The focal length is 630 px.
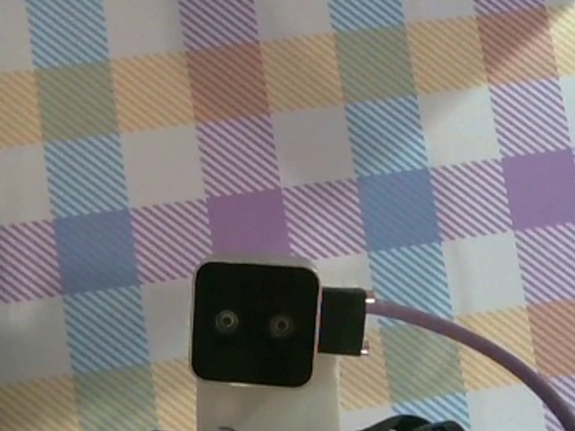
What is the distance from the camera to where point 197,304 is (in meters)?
0.204

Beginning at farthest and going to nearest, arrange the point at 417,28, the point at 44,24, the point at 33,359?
the point at 417,28 → the point at 44,24 → the point at 33,359

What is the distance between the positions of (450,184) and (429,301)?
0.461 ft

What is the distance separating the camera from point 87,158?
71.2 centimetres

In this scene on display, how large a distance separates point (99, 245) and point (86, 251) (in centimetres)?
1.6

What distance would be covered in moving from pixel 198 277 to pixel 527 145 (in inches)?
26.33

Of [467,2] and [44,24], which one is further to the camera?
[467,2]

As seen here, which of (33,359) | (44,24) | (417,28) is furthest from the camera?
(417,28)

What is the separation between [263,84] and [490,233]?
319 mm

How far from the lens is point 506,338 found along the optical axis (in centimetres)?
75.2

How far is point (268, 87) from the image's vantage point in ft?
2.472

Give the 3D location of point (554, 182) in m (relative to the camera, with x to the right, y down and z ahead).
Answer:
(0.315, -0.038, 0.784)

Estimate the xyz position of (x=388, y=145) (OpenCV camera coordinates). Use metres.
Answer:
(0.117, -0.081, 0.764)

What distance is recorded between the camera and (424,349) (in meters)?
0.739

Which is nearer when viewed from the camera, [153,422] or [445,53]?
[153,422]

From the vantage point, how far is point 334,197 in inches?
29.41

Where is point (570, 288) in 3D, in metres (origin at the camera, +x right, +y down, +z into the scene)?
(0.331, 0.087, 0.770)

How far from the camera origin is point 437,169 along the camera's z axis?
76.8cm

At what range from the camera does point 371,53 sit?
2.546 ft

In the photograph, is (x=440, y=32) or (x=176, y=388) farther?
(x=440, y=32)

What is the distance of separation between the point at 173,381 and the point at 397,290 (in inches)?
10.90

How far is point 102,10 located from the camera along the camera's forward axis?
736 millimetres

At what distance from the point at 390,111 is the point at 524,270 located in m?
0.244
